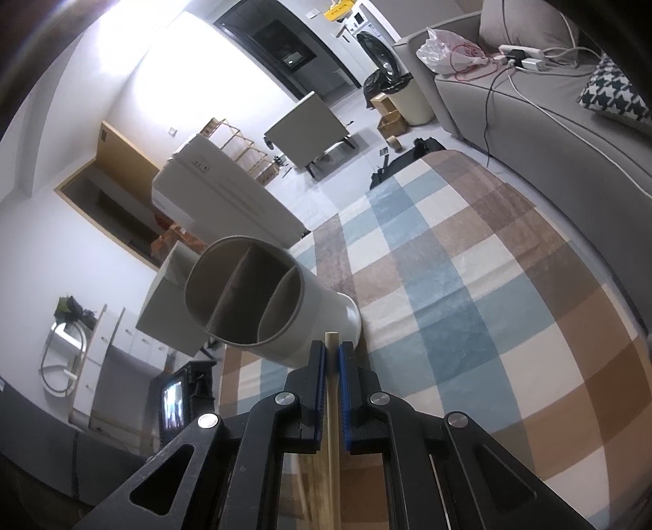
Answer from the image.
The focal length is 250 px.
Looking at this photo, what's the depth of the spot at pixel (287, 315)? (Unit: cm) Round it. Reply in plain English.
Around 23 cm.
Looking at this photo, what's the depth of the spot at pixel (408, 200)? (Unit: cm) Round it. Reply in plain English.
Around 37 cm.
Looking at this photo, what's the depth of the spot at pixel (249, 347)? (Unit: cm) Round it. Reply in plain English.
Around 21 cm.
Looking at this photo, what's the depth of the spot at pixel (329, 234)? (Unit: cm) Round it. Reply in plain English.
Around 46 cm.
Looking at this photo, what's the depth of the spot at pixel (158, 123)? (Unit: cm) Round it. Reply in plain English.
Around 210 cm.
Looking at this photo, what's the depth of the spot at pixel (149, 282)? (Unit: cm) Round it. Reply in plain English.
Around 215 cm.
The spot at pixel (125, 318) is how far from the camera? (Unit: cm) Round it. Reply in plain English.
Maybe 143 cm.
